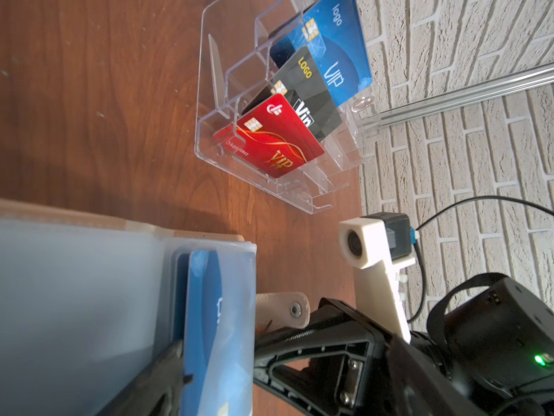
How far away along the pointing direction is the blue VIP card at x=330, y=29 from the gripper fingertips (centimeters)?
Approx. 12.8 cm.
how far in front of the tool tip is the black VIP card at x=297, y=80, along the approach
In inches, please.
Close to 4.2 in.
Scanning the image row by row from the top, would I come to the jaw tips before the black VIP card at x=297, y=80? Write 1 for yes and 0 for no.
0.
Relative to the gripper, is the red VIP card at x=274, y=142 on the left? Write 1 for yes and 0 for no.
1
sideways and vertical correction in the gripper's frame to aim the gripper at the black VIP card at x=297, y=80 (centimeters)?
Move the gripper 0.6 cm to the right and 9.2 cm up.
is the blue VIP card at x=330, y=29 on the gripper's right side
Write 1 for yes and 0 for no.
1
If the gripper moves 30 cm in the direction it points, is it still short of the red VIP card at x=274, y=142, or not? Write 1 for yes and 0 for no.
0
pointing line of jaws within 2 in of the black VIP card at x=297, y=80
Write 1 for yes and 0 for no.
0
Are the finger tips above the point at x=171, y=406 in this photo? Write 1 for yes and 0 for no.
1.
